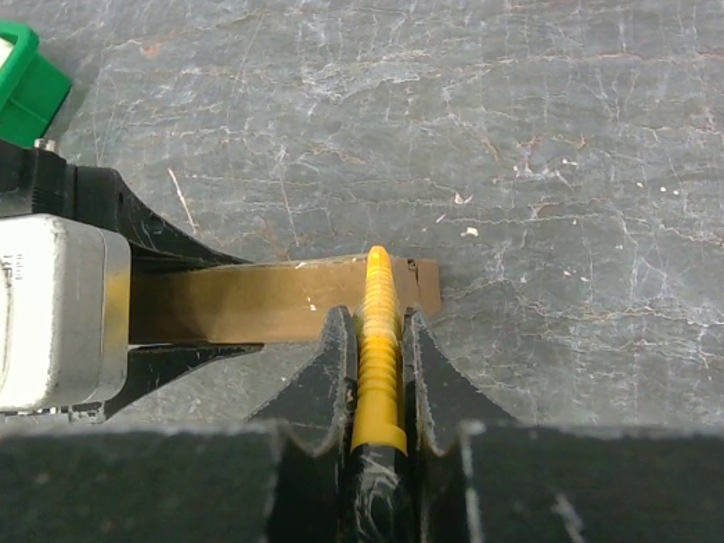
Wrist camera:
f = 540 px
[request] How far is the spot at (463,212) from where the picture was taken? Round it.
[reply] 35 cm or so.
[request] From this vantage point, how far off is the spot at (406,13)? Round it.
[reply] Looks like 42 cm.
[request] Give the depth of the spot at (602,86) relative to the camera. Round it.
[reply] 35 cm or so.
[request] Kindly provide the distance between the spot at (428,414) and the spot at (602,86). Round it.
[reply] I get 34 cm.
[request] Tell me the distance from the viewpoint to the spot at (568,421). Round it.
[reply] Depth: 30 cm.
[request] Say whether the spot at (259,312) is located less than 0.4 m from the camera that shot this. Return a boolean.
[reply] true
